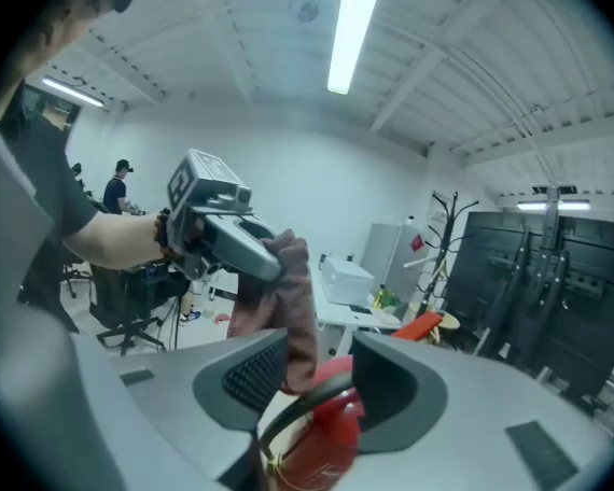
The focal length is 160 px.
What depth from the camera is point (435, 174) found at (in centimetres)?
171.7

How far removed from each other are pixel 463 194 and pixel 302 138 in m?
2.475

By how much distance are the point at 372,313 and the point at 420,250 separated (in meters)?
0.914

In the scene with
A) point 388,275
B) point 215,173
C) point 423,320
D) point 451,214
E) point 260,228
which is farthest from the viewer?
point 388,275

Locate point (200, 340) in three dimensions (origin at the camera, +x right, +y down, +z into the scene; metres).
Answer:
(-1.028, 0.900, 1.287)

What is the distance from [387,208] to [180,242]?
2174 mm

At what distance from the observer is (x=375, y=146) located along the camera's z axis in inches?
72.24

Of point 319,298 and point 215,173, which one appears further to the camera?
point 319,298

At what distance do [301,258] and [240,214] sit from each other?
0.368ft

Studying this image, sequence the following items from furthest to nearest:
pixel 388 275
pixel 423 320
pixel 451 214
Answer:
pixel 388 275 > pixel 451 214 > pixel 423 320

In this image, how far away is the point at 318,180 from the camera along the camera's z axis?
6.222ft

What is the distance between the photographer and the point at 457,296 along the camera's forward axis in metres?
0.810

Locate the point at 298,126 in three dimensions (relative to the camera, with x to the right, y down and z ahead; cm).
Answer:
(-12.5, -151.1, 180.5)

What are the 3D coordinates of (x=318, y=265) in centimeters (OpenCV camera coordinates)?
(14.1, 25.2, 203.8)

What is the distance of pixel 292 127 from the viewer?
1.807m

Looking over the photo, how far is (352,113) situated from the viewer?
1759mm

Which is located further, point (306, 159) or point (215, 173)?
point (306, 159)

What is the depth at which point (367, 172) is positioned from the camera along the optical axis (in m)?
1.877

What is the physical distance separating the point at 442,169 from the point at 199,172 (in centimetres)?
269.5

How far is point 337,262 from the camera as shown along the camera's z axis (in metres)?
1.390

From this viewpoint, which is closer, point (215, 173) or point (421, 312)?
point (215, 173)

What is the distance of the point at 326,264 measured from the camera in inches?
55.37

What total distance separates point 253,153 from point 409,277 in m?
2.324
